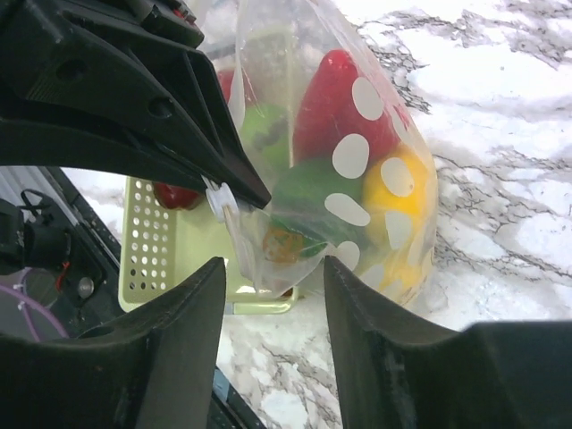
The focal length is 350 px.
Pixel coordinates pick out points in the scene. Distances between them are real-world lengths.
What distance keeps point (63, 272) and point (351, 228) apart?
0.498 meters

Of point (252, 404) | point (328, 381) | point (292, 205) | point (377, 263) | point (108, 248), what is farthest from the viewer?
point (108, 248)

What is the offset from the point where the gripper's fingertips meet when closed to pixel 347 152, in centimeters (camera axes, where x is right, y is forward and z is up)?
(4.0, 5.1, 5.6)

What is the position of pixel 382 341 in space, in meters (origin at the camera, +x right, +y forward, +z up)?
(0.016, 0.060, -0.022)

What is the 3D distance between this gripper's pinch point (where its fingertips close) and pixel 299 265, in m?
0.049

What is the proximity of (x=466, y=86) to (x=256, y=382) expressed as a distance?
0.394 metres

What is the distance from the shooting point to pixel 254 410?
388 mm

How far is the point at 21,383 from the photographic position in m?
0.039

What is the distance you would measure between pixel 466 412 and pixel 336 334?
72mm

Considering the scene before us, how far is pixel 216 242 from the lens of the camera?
439 millimetres

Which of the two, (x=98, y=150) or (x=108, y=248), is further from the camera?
(x=108, y=248)

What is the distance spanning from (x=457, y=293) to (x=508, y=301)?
0.044 m

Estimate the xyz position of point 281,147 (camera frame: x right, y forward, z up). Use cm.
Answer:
(-0.3, 19.0, 3.7)

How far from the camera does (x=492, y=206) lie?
1.108ft

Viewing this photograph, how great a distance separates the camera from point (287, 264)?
0.195 metres

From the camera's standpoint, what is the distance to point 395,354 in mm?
50

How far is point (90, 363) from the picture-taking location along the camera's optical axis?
47 millimetres

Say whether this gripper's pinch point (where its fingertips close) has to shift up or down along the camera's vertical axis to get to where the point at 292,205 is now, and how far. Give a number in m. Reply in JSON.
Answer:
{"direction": "up", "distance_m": 0.026}

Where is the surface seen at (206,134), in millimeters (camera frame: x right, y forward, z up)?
(-37, 158, 37)

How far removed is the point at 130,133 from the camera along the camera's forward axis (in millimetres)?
129

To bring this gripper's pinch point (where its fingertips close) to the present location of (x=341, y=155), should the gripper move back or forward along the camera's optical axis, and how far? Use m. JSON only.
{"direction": "forward", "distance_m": 0.050}

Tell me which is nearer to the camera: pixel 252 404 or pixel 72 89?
pixel 72 89

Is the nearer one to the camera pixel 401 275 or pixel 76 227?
pixel 401 275

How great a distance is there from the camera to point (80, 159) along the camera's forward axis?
12.1cm

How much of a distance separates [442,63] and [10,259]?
22.39 inches

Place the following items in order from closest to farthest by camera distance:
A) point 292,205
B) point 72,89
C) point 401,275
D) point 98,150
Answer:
1. point 72,89
2. point 98,150
3. point 292,205
4. point 401,275

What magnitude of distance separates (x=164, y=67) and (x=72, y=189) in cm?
52.0
